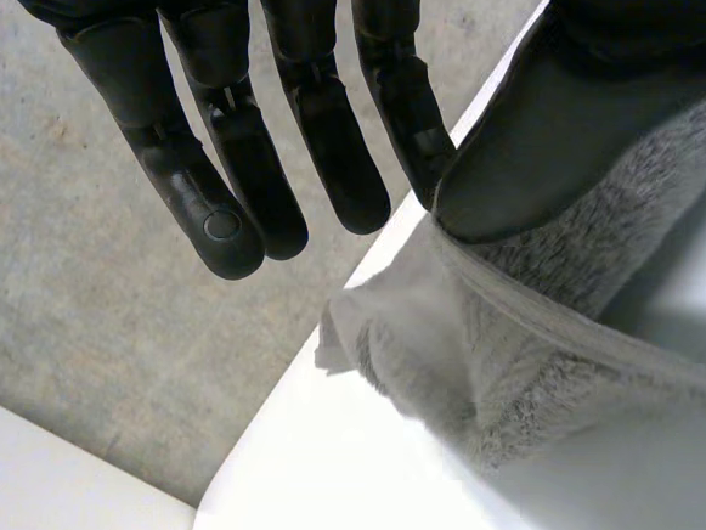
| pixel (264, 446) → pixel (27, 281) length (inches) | 14.2 |
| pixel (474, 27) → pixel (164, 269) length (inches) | 21.9 |
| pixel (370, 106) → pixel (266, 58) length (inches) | 6.0 |
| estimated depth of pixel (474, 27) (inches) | 27.3 |
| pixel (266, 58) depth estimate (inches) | 25.1 |
